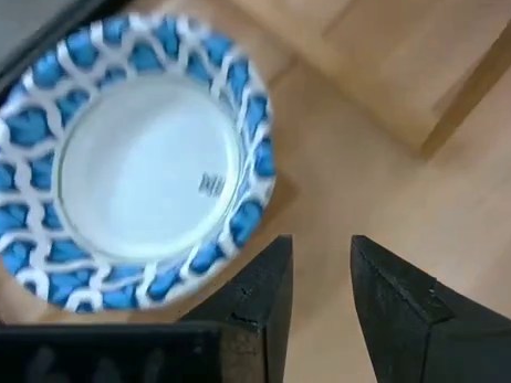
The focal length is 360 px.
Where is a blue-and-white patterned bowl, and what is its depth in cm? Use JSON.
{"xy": [127, 177], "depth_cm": 25.0}
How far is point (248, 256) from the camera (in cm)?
23.5
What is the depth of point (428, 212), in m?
0.227
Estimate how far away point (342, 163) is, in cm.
24.0
